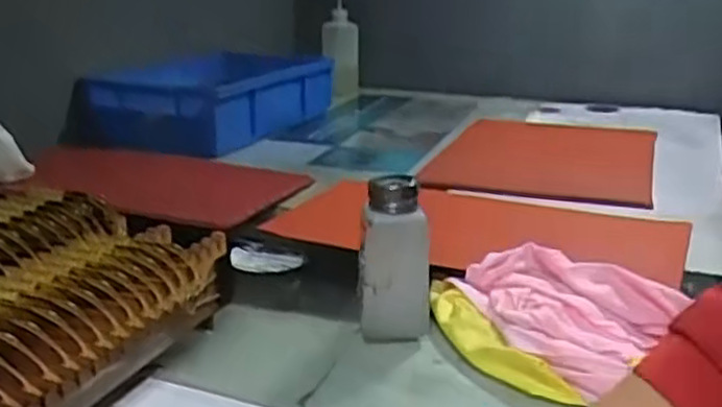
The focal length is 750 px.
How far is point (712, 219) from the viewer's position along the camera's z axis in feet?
2.466

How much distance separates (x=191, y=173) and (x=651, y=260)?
587 millimetres

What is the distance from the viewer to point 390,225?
1.902 ft

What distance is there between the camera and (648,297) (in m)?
0.593

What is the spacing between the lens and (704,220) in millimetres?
752

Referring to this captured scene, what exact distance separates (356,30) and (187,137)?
0.693 m

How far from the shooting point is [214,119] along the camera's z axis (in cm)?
106.9

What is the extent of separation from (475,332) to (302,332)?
5.60 inches

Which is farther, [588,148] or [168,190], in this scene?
[588,148]

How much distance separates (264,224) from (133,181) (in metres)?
0.306

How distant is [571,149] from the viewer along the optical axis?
1.231m

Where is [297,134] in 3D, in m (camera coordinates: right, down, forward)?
(-0.099, -0.108, 1.177)

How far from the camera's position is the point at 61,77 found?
1134mm

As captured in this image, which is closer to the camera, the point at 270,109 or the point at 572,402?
the point at 572,402

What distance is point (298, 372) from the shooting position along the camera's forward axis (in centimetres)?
56.4

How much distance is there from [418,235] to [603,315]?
0.530ft

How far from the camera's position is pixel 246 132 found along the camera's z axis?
112.2 centimetres

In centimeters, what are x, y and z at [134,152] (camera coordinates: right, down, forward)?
(-33.1, -7.4, 109.9)

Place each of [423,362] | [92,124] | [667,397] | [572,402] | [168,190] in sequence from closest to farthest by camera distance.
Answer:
[667,397], [572,402], [423,362], [168,190], [92,124]

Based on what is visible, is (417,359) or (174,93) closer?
(417,359)

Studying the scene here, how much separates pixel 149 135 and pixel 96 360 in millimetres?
656

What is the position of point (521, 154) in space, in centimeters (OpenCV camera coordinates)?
(25.9, -7.8, 121.9)

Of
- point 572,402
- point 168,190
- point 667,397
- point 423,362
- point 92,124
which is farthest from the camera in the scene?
point 92,124
